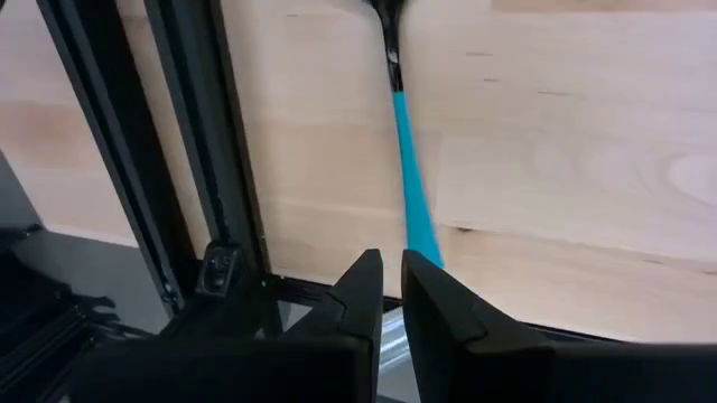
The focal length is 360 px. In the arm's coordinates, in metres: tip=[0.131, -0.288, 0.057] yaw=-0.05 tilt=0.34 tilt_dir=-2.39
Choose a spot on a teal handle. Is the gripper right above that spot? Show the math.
Teal handle: pixel (421, 240)
Spot straight below the gripper: (419, 170)
Gap right in the image ≈ 0.005 m
Gap up in the image ≈ -0.037 m
Image right, in the arm's axes = (cos(yaw), sin(yaw)) = (cos(-0.05), sin(-0.05)) = (0.999, -0.050)
Image up, in the arm's axes = (-sin(yaw), cos(yaw)) = (0.050, 0.999)
Move = gap right · image right + gap up · image up = 0.005 · (0.999, -0.050) + (-0.037) · (0.050, 0.999) = (0.003, -0.037) m
Target = tip + move = (0.131, -0.288) + (0.003, -0.037) = (0.134, -0.325) m
Length of the move = √(0.003² + (-0.037)²) = 0.037 m
Lined up (within 0.02 m)? 0.037 ≥ 0.02, so no
